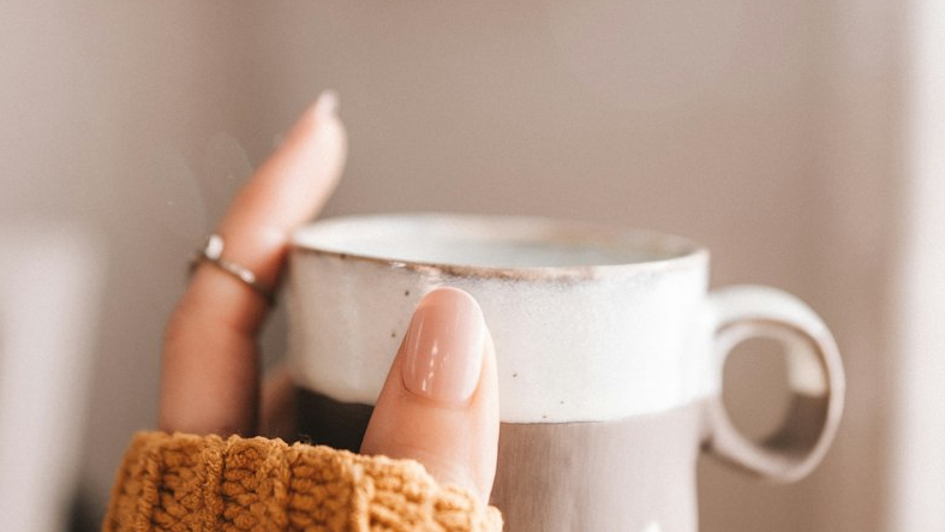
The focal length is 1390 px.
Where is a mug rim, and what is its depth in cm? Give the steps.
Position in the image: (490, 233)
Edge pixels: (292, 237), (706, 251)
Span in the image = √((706 − 292)² + (251 − 237)²) = 414 px
Physical span ≈ 8.7 cm
Distance = focal length × physical span / span in the image = 1390 × 8.7 / 414 = 29.2 cm
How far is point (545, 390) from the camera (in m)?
0.239
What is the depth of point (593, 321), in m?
0.239
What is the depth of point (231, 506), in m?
0.243
